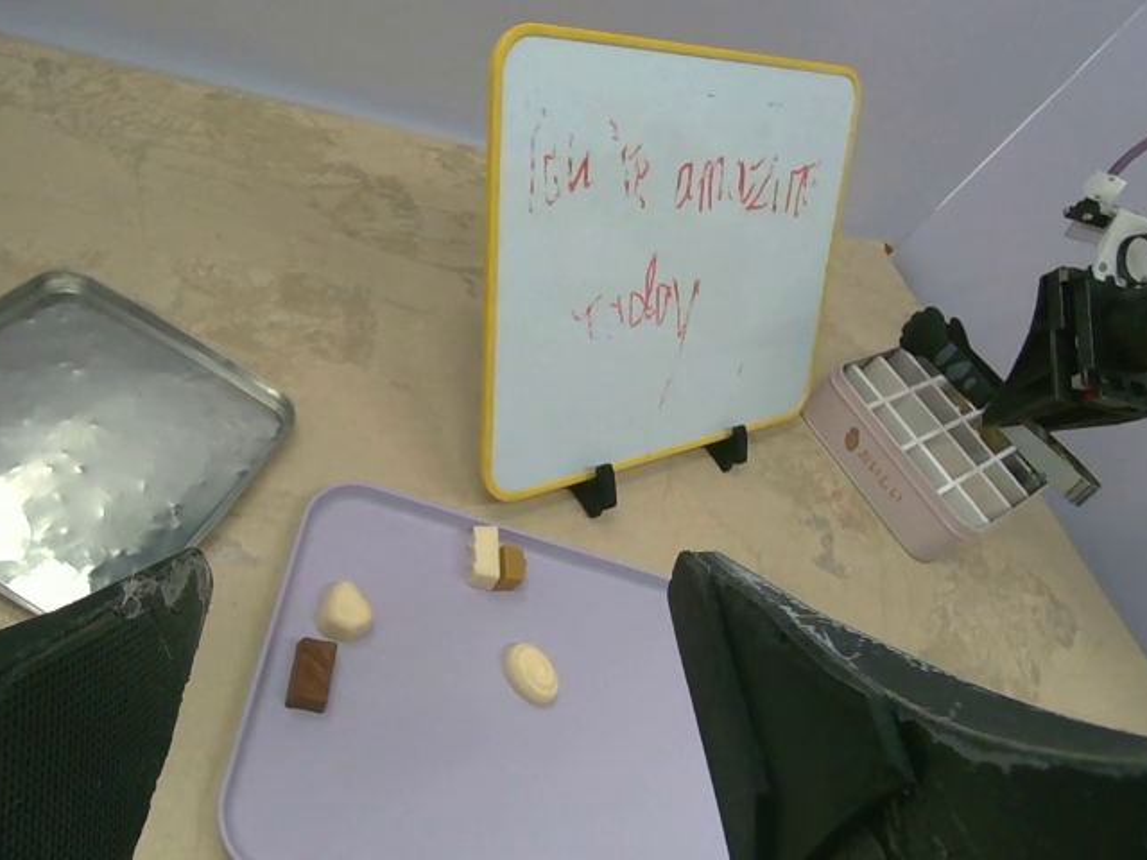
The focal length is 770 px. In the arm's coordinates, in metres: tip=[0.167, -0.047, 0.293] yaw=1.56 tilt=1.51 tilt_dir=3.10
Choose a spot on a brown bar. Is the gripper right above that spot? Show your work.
Brown bar: at (314, 662)
Going straight down, the gripper lands at: (260, 845)
Offset right in the picture ≈ 0.010 m
Offset up in the picture ≈ 0.085 m
Picture right, in the arm's axes = (cos(yaw), sin(yaw)) = (cos(1.56), sin(1.56)) = (0.011, 1.000)
Picture up, in the arm's axes = (-sin(yaw), cos(yaw)) = (-1.000, 0.011)
Move = offset right × picture right + offset up × picture up = 0.010 × (0.011, 1.000) + 0.085 × (-1.000, 0.011) = (-0.085, 0.011) m
New position = tip + move = (0.167, -0.047) + (-0.085, 0.011) = (0.082, -0.036) m
Distance to move = √((-0.085)² + 0.011²) = 0.086 m
Lined up (within 0.02 m)? 0.086 ≥ 0.02, so no
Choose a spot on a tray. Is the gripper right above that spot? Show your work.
Tray: at (56, 443)
Going straight down, the gripper lands at: (260, 845)
Offset right in the picture ≈ -0.148 m
Offset up in the picture ≈ 0.190 m
Picture right, in the arm's axes = (cos(yaw), sin(yaw)) = (cos(1.56), sin(1.56)) = (0.011, 1.000)
Picture up, in the arm's axes = (-sin(yaw), cos(yaw)) = (-1.000, 0.011)
Move = offset right × picture right + offset up × picture up = -0.148 × (0.011, 1.000) + 0.190 × (-1.000, 0.011) = (-0.192, -0.146) m
New position = tip + move = (0.167, -0.047) + (-0.192, -0.146) = (-0.025, -0.193) m
Distance to move = √((-0.192)² + (-0.146)²) = 0.241 m
Lined up (within 0.02 m)? 0.241 ≥ 0.02, so no
